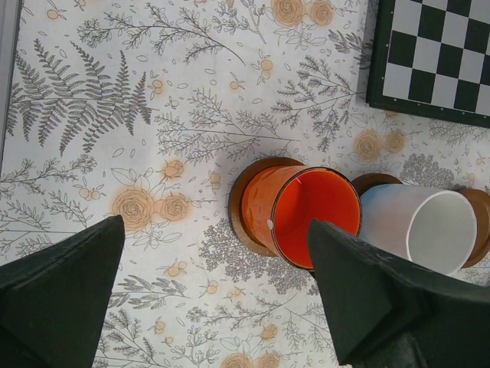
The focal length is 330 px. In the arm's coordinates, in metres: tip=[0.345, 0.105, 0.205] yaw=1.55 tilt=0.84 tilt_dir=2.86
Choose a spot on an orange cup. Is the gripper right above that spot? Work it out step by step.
Orange cup: at (295, 195)
Going straight down, the gripper lands at: (166, 193)
Offset right in the picture ≈ 0.137 m
Offset up in the picture ≈ -0.003 m
Picture right, in the arm's axes = (cos(yaw), sin(yaw)) = (cos(1.55), sin(1.55)) = (0.021, 1.000)
Picture up, in the arm's axes = (-sin(yaw), cos(yaw)) = (-1.000, 0.021)
Move = offset right · picture right + offset up · picture up = 0.137 · (0.021, 1.000) + (-0.003) · (-1.000, 0.021) = (0.006, 0.137) m
Target = tip + move = (0.345, 0.105) + (0.006, 0.137) = (0.351, 0.242) m
Length of the move = √(0.006² + 0.137²) = 0.137 m
Lined up (within 0.02 m)? 0.137 ≥ 0.02, so no
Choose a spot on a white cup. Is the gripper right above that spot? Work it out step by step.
White cup: at (421, 230)
Going straight down, the gripper lands at: (166, 193)
Offset right in the picture ≈ 0.285 m
Offset up in the picture ≈ -0.044 m
Picture right, in the arm's axes = (cos(yaw), sin(yaw)) = (cos(1.55), sin(1.55)) = (0.021, 1.000)
Picture up, in the arm's axes = (-sin(yaw), cos(yaw)) = (-1.000, 0.021)
Move = offset right · picture right + offset up · picture up = 0.285 · (0.021, 1.000) + (-0.044) · (-1.000, 0.021) = (0.050, 0.284) m
Target = tip + move = (0.345, 0.105) + (0.050, 0.284) = (0.395, 0.389) m
Length of the move = √(0.050² + 0.284²) = 0.288 m
Lined up (within 0.02 m)? 0.288 ≥ 0.02, so no
